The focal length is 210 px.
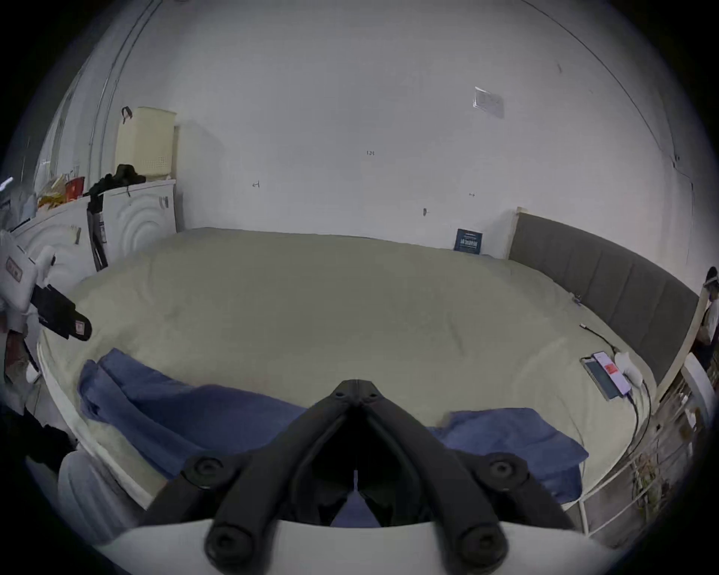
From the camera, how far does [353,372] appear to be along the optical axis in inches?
11.34

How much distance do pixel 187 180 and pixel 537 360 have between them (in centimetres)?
189.9

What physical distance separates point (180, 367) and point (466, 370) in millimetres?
449

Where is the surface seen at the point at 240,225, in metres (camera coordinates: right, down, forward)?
(-0.736, -0.391, 1.154)

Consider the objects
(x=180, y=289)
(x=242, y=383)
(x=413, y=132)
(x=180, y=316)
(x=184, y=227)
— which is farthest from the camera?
(x=184, y=227)

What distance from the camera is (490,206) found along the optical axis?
3.481ft

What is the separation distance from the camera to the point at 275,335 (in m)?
0.34

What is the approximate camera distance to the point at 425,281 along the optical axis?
2.009 ft

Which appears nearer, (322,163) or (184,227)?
(322,163)

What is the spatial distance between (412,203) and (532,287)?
744 mm

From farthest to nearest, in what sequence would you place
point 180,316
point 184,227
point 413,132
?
point 184,227 > point 413,132 > point 180,316

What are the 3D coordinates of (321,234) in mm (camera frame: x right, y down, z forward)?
(-215, -307, 1174)

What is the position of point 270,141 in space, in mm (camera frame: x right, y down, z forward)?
(-504, -826, 948)

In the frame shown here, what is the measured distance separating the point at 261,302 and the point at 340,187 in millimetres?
872

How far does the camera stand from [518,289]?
2.069 feet

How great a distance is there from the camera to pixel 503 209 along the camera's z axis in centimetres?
105.8

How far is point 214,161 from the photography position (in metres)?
0.97

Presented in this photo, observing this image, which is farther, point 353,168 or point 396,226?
point 396,226

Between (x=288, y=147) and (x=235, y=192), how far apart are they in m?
0.42

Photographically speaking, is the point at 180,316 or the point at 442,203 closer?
the point at 180,316

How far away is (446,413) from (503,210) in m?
1.30

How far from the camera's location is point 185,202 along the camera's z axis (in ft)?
3.53

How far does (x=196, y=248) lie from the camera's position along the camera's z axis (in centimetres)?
70.9
